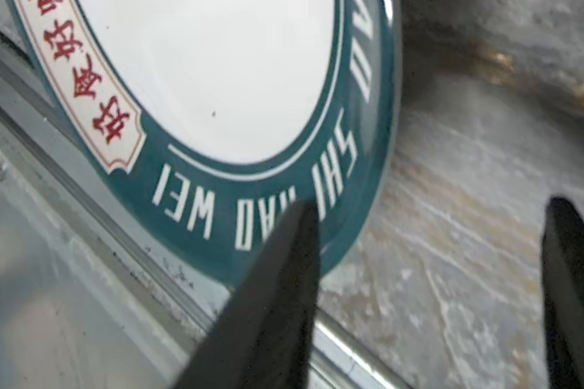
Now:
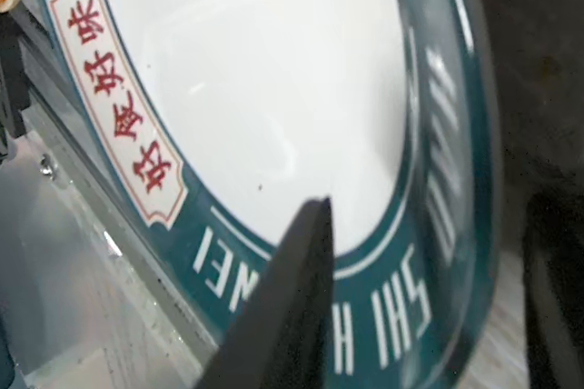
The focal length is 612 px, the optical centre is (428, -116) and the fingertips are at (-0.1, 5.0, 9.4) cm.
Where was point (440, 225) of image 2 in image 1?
[360, 73]
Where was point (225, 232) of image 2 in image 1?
[183, 164]
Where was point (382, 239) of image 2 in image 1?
[321, 113]
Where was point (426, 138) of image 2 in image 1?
[348, 9]
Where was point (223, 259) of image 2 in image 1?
[181, 188]
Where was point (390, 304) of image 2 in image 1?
[327, 167]
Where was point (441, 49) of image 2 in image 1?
out of view
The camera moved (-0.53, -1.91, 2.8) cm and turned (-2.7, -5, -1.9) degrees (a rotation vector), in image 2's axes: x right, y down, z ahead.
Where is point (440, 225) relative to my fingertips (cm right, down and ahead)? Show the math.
Match in image 1: (360, 73)
Lens distortion: small
With the camera's turn undone = (360, 73) rotated by (2.7, 5, 1.9) degrees = (409, 39)
Parallax in y = 39 - 225 = -186 px
Pixels from centre = 39 - (-116) = 155 px
Depth = (focal length · move down - pixels from centre · move ahead) / parallax = (612 · (-1.91) - 155 · 2.8) / (-186) = (-1168.92 - 434) / (-186) = -1602.92 / (-186) = 8.6 cm
Right of the camera ≈ 0.2 cm
Down from the camera ≈ 4.5 cm
Offset = (right, down, depth) - fingertips = (0.2, 4.5, 8.6) - (-0.1, 5.0, 9.4) = (0.3, -0.5, -0.8) cm
Between the fingers? yes
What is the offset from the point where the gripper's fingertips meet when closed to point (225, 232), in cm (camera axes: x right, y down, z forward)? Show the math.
Match in image 1: (183, 164)
Lens distortion: small
With the camera's turn undone = (183, 164) rotated by (2.7, 5, 1.9) degrees = (239, 115)
Parallax in y = 115 - 232 = -117 px
Pixels from centre = 115 - (-116) = 231 px
Depth = (focal length · move down - pixels from centre · move ahead) / parallax = (612 · (-1.91) - 231 · 2.8) / (-117) = (-1168.92 - 646.8) / (-117) = -1815.72 / (-117) = 15.5 cm
Right of the camera ≈ -5.2 cm
Down from the camera ≈ 8.2 cm
Offset = (right, down, depth) - fingertips = (-5.2, 8.2, 15.5) - (-0.1, 5.0, 9.4) = (-5.1, 3.2, 6.1) cm
Between the fingers? no
